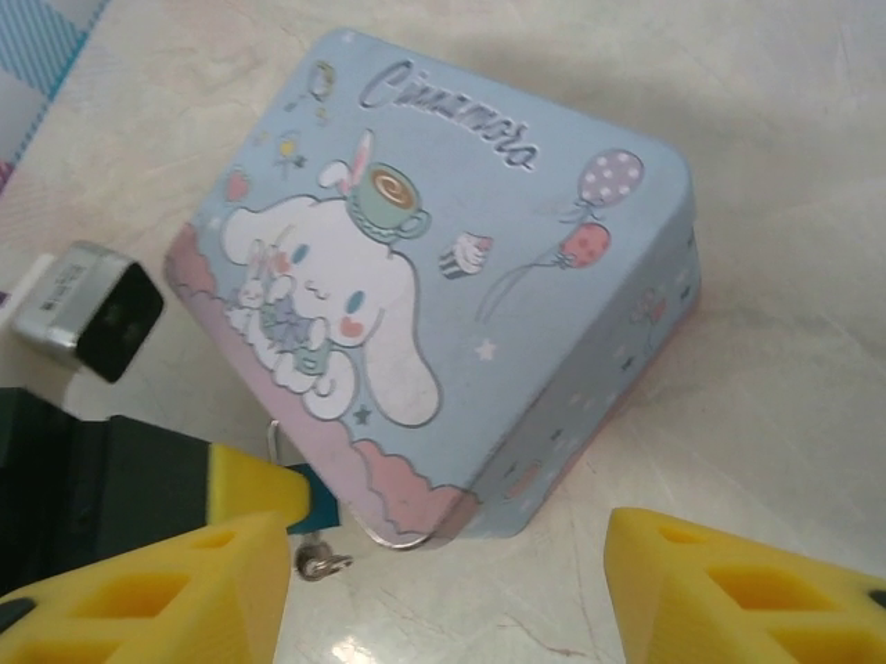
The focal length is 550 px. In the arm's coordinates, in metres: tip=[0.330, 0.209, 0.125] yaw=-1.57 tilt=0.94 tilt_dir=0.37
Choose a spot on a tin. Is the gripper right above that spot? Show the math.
Tin: pixel (457, 249)
Where the gripper would land: (590, 548)
Gap right in the picture ≈ -0.012 m
Gap up in the picture ≈ 0.080 m
Picture right, in the arm's axes = (cos(yaw), sin(yaw)) = (cos(-1.57), sin(-1.57)) = (0.001, -1.000)
Picture up, in the arm's axes = (-sin(yaw), cos(yaw)) = (1.000, 0.001)
Move = gap right · picture right + gap up · picture up = -0.012 · (0.001, -1.000) + 0.080 · (1.000, 0.001) = (0.080, 0.012) m
New position = tip + move = (0.330, 0.209) + (0.080, 0.012) = (0.410, 0.221) m
Distance to move = √(0.080² + 0.012²) = 0.081 m
Lined up (within 0.02 m)? 0.081 ≥ 0.02, so no
